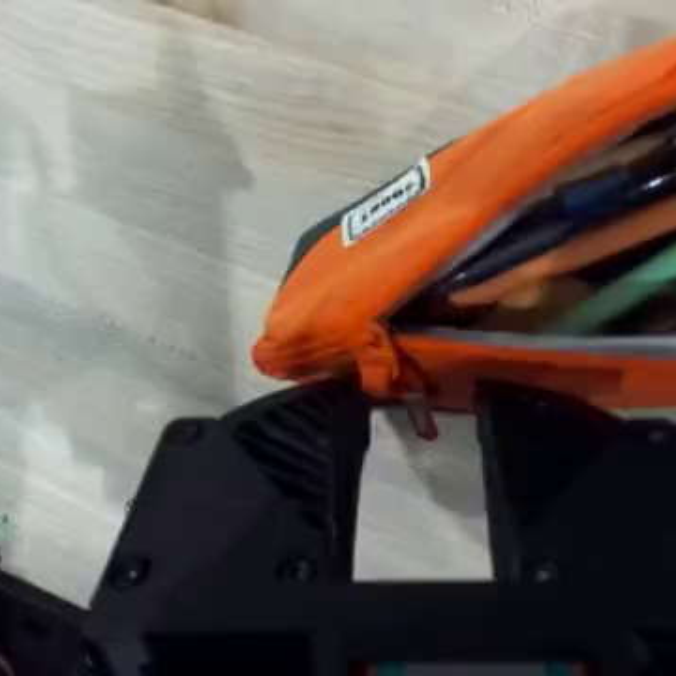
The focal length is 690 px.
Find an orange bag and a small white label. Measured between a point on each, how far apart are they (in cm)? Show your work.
Orange bag: pixel (384, 245), depth ≈ 20.7 cm
Small white label: pixel (404, 188), depth ≈ 22.8 cm
Gap in the image plane ≈ 2.2 cm
Depth gap = 22.8 - 20.7 = 2.1 cm
Straight-line distance = sqrt(gap in the image plane^2 + depth gap^2) = sqrt(2.2^2 + 2.1^2) = 3.0 cm
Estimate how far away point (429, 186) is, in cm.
21.9
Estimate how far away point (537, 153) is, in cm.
16.8
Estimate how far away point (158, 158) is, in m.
0.296
